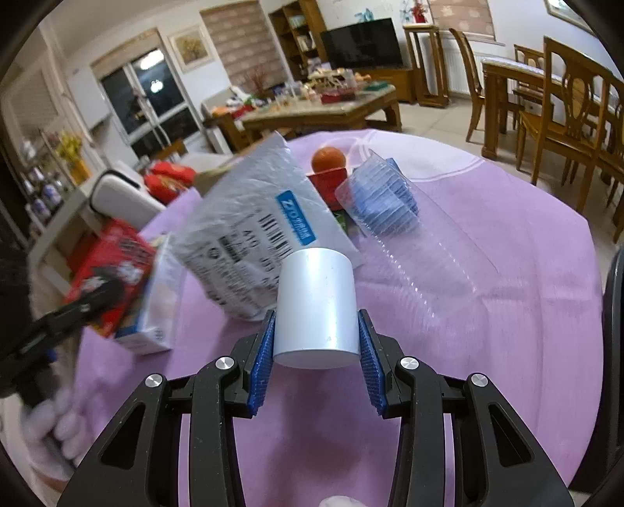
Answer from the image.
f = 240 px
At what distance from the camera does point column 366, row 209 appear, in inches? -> 6.6in
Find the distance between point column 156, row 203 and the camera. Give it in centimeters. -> 81.1cm
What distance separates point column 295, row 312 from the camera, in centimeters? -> 9.7cm
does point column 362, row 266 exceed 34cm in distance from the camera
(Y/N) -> N
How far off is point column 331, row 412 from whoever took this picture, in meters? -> 0.110m
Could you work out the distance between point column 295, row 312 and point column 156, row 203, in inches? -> 38.8in
